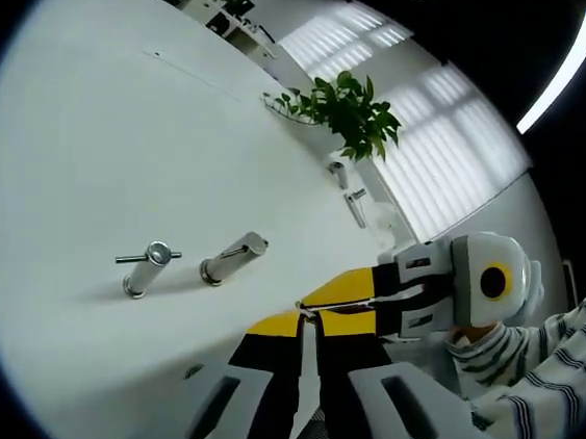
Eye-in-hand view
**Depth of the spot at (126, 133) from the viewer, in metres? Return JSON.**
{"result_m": 0.17}

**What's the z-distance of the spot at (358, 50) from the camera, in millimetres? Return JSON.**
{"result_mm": 2423}

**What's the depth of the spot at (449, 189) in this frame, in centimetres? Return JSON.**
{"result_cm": 193}

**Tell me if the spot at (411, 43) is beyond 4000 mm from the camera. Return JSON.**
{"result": false}

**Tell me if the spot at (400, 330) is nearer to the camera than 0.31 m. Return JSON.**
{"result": true}

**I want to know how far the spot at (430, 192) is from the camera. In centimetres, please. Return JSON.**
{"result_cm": 204}

